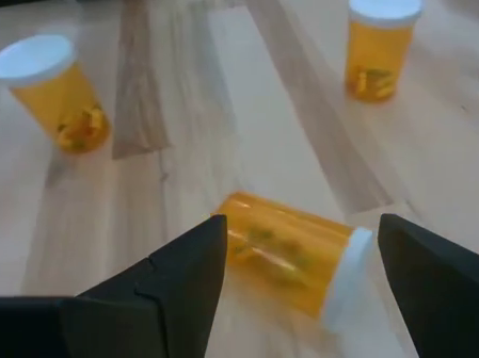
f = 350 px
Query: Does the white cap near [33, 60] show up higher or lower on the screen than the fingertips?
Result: In the picture, the white cap near [33, 60] appears higher than the fingertips.
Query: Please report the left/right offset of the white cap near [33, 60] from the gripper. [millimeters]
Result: The lateral offset of the white cap near [33, 60] from the gripper fingertips is 148 mm to the left.
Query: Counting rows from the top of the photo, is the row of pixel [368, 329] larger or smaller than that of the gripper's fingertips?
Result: The row number is larger for pixel [368, 329].
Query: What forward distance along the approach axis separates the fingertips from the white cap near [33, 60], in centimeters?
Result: The forward offset of the white cap near [33, 60] from the gripper's fingertips along the tool axis is 11.1 cm.
